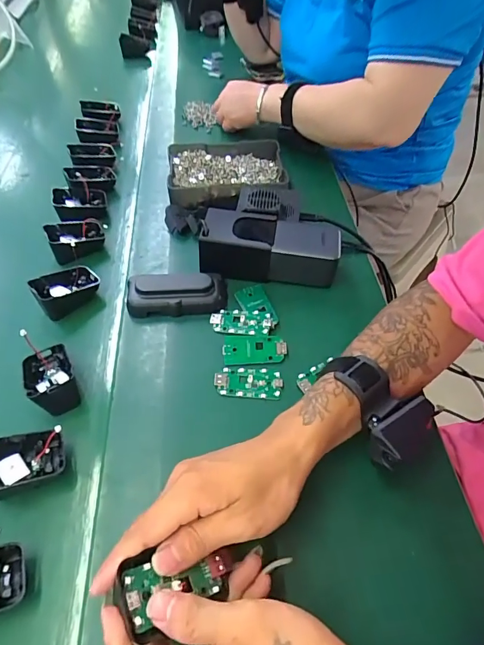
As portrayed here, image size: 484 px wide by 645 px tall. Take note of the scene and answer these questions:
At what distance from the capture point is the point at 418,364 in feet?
1.164

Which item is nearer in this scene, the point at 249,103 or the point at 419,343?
the point at 419,343

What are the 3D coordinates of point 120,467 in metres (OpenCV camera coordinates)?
(-0.104, 0.124, 0.356)

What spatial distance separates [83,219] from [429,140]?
0.568 meters

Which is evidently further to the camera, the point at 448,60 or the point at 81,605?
the point at 448,60

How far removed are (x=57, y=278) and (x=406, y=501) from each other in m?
0.419

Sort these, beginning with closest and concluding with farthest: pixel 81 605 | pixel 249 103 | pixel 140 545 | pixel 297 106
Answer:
pixel 140 545
pixel 81 605
pixel 297 106
pixel 249 103

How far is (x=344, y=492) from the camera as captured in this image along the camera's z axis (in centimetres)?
33.6

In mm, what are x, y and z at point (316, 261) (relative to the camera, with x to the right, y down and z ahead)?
(82, -68, 458)

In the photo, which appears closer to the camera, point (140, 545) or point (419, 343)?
point (140, 545)

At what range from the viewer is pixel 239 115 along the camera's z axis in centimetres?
67.7

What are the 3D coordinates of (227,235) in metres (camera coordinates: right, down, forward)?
(-0.017, -0.096, 0.459)

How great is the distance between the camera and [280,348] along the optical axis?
42.3 centimetres

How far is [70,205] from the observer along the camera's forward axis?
1.876 feet

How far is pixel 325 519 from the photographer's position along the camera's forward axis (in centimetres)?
33.1

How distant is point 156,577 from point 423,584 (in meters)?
0.196

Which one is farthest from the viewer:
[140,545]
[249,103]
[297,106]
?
[249,103]

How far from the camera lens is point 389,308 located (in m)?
0.386

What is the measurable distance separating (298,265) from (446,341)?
173 millimetres

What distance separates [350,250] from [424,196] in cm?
30.9

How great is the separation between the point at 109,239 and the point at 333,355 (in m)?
0.345

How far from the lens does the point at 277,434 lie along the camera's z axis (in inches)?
12.12

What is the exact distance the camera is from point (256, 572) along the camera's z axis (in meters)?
0.273
